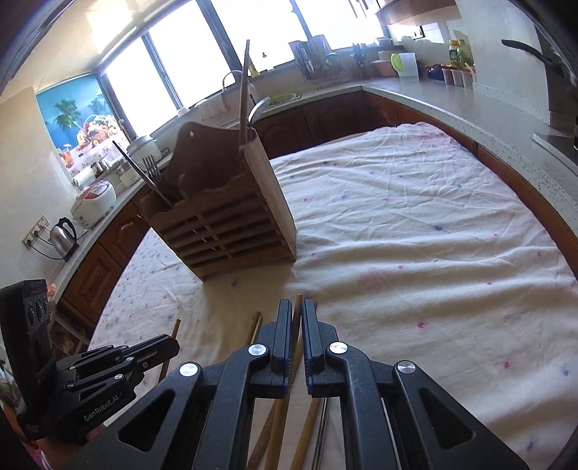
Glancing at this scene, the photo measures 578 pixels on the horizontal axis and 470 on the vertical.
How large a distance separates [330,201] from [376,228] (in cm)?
9.2

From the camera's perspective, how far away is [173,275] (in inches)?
12.69

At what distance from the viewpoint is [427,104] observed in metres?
0.380

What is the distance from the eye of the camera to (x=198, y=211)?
207 millimetres

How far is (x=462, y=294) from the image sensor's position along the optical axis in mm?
149

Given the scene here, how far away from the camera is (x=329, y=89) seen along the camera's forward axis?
1.011 meters

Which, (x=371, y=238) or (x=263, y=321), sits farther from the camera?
(x=371, y=238)

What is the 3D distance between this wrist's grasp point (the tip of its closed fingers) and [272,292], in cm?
10.5

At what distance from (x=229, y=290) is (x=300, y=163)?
0.992 ft

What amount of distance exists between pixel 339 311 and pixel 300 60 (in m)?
1.559

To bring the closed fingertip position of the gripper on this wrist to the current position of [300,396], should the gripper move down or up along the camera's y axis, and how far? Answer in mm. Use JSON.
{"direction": "down", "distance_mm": 78}

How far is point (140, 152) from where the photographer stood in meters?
1.381

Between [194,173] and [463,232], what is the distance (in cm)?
29.0

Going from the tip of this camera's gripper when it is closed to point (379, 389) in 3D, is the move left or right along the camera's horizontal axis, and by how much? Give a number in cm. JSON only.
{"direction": "right", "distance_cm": 2.8}

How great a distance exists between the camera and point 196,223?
8.64 inches

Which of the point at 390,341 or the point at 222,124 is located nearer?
the point at 390,341

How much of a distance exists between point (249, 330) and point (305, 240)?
12.5cm

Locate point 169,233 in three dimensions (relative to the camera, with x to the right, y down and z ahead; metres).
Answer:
(-0.143, -0.017, 0.229)

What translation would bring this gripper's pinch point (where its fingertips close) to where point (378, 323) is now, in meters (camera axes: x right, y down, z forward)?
(0.069, 0.025, 0.038)

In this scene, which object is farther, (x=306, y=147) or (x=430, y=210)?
(x=306, y=147)

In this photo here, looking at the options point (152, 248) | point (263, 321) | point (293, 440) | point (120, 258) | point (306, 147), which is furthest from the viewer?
point (306, 147)

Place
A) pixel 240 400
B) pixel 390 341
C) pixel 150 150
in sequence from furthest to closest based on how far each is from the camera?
1. pixel 150 150
2. pixel 390 341
3. pixel 240 400

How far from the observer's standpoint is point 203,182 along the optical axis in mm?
208

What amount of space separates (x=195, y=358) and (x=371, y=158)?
0.405 metres

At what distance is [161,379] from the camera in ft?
0.617

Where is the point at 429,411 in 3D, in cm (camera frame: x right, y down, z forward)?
(4.1, 5.0, 4.4)

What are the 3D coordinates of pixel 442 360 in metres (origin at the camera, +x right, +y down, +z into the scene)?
(0.111, 0.084, 0.123)
